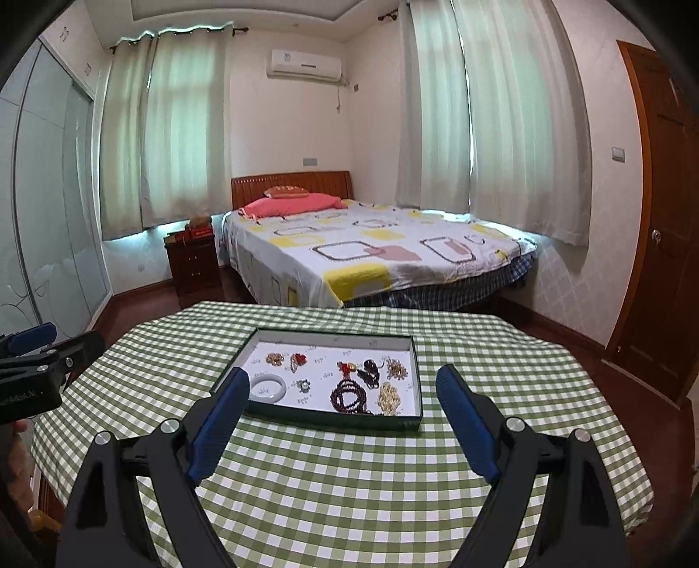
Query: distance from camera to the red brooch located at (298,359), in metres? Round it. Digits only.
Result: 0.5
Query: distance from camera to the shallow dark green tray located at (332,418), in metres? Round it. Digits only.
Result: 0.3
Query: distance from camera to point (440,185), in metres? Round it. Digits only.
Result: 1.8
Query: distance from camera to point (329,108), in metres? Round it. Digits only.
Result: 2.5
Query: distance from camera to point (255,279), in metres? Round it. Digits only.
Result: 1.4
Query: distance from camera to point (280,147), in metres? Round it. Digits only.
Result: 2.4
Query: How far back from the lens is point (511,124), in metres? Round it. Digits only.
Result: 1.1
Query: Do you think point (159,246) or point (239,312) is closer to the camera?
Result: point (239,312)
